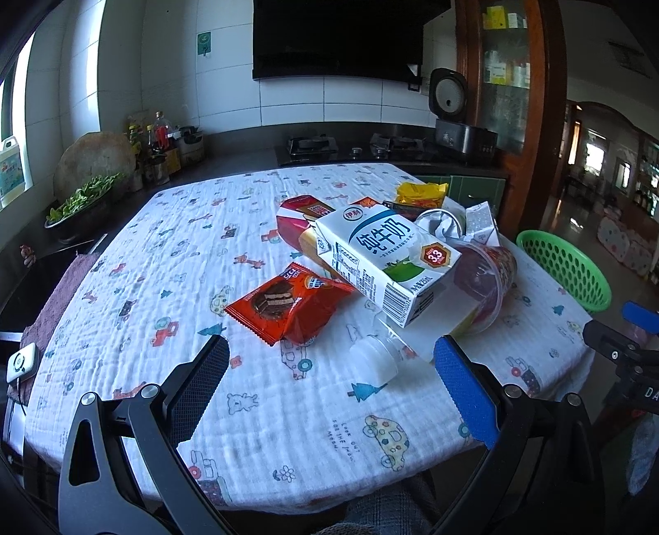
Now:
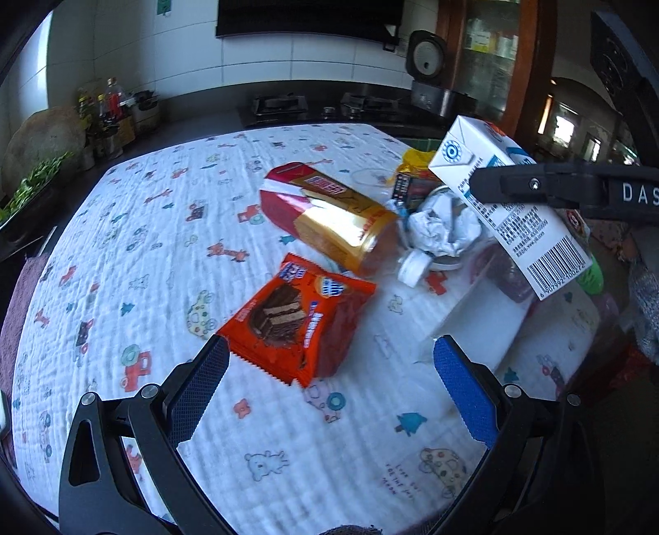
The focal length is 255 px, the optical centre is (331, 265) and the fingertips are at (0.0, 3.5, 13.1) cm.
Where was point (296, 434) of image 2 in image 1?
[269, 383]
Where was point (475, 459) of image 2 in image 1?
[419, 436]
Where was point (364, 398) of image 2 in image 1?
[327, 366]
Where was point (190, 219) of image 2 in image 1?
[223, 237]
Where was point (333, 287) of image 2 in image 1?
[317, 283]
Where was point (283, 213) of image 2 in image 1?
[291, 233]
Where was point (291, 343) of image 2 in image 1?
[278, 318]
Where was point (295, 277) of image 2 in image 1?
[292, 276]
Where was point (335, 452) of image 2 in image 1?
[294, 401]
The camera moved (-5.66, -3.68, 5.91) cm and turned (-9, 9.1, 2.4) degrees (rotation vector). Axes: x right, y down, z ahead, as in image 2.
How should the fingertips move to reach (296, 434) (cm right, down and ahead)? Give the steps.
Match in image 1: (269, 383)
Lens distortion: too large to triangulate
Estimated depth ≈ 13.5 cm
Right of the camera ≈ -2.2 cm
Down from the camera ≈ 10.7 cm
From the fingertips = (right, down, depth) − fingertips = (-2.2, 10.7, 13.5) − (0.0, 3.5, 13.1) = (-2.2, 7.2, 0.4) cm
Between the fingers? no
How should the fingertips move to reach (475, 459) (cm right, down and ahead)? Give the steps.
Match in image 1: (419, 436)
Lens distortion: too large to triangulate
Estimated depth ≈ 11.8 cm
Right of the camera ≈ 10.1 cm
Down from the camera ≈ 13.8 cm
From the fingertips = (right, down, depth) − fingertips = (10.1, 13.8, 11.8) − (0.0, 3.5, 13.1) = (10.1, 10.3, -1.3) cm
Between the fingers? no
